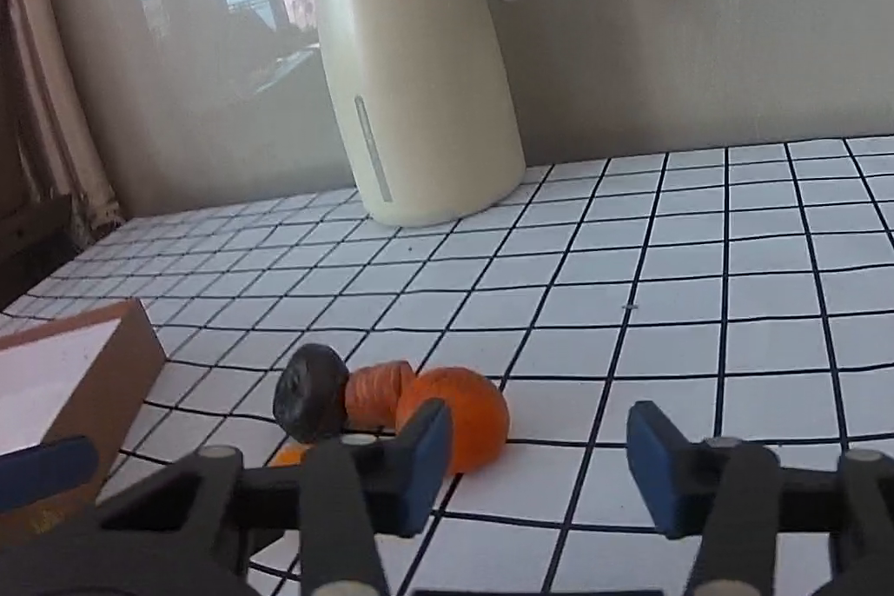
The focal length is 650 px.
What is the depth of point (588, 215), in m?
0.43
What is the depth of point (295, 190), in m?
0.67
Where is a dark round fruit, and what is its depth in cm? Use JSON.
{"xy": [310, 394], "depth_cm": 25.8}
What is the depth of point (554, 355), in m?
0.30
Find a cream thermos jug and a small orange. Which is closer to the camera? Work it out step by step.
Cream thermos jug: pixel (407, 37), depth ~ 41.4 cm
Small orange: pixel (479, 409), depth ~ 23.0 cm
Comparison: 23.0 < 41.4
Answer: small orange
